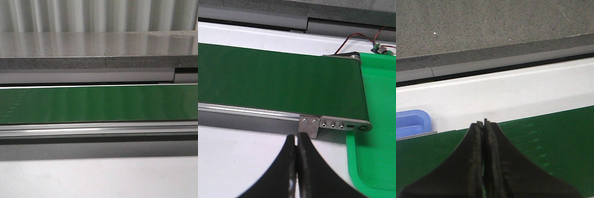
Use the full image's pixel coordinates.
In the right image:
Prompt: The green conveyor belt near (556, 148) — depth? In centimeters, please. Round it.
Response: 35 cm

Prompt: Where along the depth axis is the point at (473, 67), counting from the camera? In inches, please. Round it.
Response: 21 in

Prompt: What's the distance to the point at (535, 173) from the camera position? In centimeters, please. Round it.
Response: 7 cm

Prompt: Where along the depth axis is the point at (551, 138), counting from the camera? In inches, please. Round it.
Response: 14 in

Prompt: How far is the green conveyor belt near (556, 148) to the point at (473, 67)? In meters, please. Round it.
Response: 0.29 m

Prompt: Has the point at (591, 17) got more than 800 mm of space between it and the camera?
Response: no

